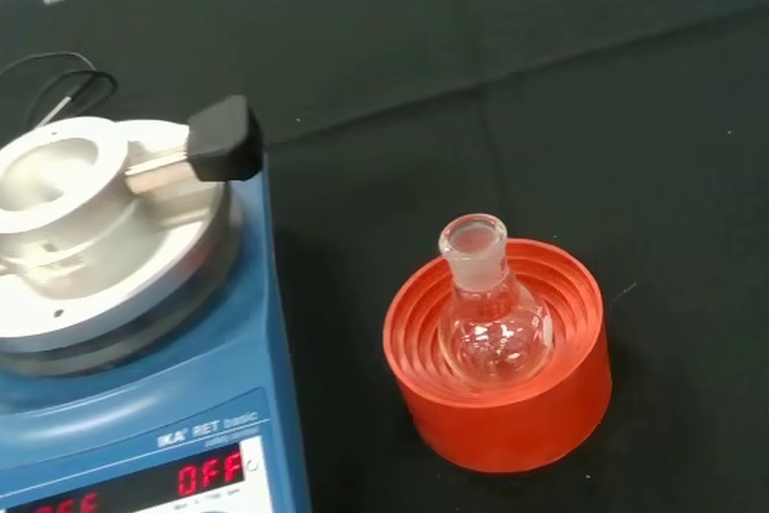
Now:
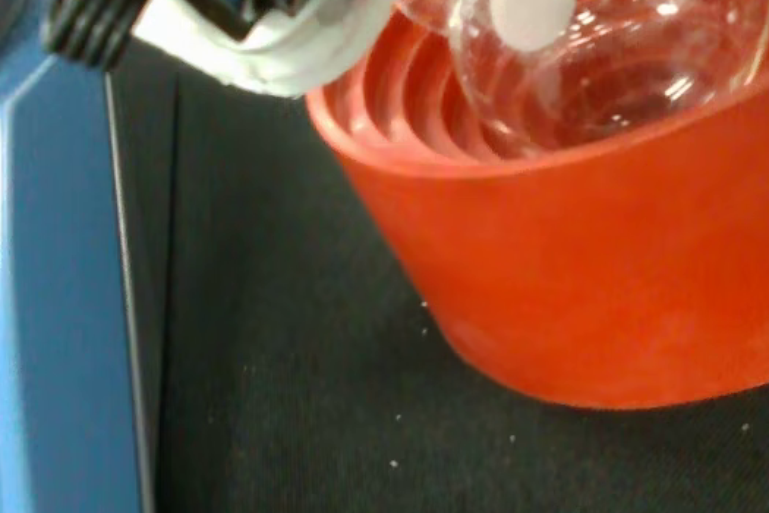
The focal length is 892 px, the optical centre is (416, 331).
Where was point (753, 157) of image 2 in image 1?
[530, 412]
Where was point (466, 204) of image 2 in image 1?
[441, 408]
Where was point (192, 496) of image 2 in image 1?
[312, 483]
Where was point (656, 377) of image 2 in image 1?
[498, 465]
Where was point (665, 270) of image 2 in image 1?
[503, 437]
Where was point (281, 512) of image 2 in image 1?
[352, 495]
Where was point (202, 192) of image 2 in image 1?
[301, 322]
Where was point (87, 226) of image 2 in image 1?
[287, 374]
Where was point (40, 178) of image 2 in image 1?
[275, 358]
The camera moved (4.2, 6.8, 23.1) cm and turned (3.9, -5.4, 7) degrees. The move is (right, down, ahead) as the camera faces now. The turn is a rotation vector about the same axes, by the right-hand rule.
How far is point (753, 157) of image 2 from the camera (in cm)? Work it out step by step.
Same point in image 1: (530, 412)
Lens distortion: small
Corrected for the turn = (530, 412) rotated by (-3.9, 5.4, -7) degrees = (631, 455)
Parallax in y = 455 − 157 = 298 px
Pixels from centre = 455 − 331 = 124 px
Depth = (focal length × move down − pixels from centre × move ahead) / parallax = (892 × 6.8 − 124 × 23.1) / 298 = (6065.6 − 2864.4) / 298 = 3201.2 / 298 = 10.7 cm
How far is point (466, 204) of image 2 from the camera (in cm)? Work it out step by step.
Same point in image 1: (441, 408)
Lens distortion: small
Corrected for the turn = (441, 408) rotated by (-3.9, 5.4, -7) degrees = (539, 461)
Parallax in y = 461 − 204 = 257 px
Pixels from centre = 461 − 331 = 130 px
Depth = (focal length × move down − pixels from centre × move ahead) / parallax = (892 × 6.8 − 130 × 23.1) / 257 = (6065.6 − 3003) / 257 = 3062.6 / 257 = 11.9 cm
